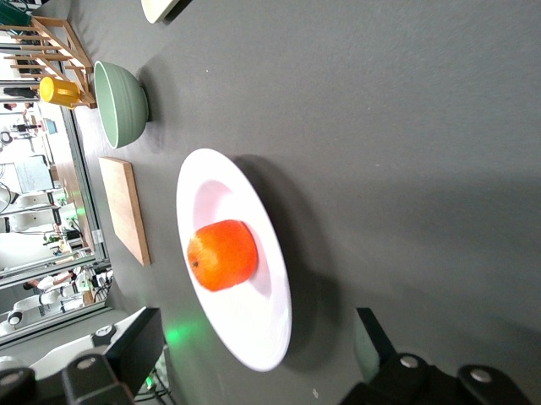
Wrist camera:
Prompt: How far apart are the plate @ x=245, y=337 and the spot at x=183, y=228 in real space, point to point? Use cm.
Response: My estimate is 15 centimetres.

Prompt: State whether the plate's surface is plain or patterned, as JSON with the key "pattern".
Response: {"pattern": "plain"}

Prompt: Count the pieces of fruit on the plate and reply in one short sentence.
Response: There is one piece of fruit on the plate.

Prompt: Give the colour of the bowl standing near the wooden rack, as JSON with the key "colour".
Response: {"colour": "green"}

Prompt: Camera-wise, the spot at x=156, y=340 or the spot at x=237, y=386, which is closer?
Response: The spot at x=156, y=340 is nearer the lens.

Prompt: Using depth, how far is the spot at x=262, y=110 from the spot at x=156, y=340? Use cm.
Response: approx 20 centimetres

